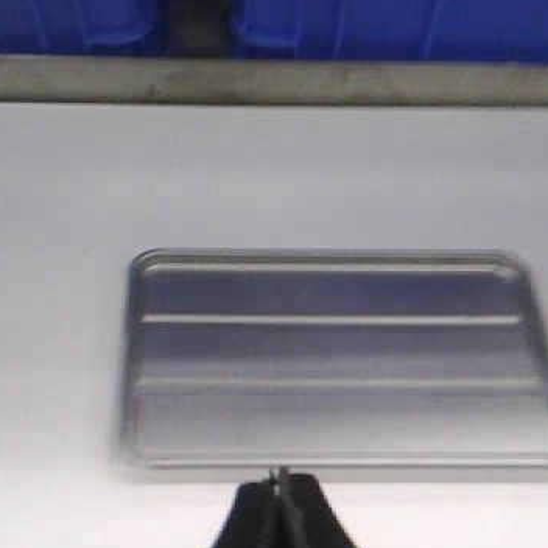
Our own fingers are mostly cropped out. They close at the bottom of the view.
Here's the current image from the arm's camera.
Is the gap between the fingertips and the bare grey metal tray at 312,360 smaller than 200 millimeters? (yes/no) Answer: no
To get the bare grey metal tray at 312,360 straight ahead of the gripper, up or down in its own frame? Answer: down
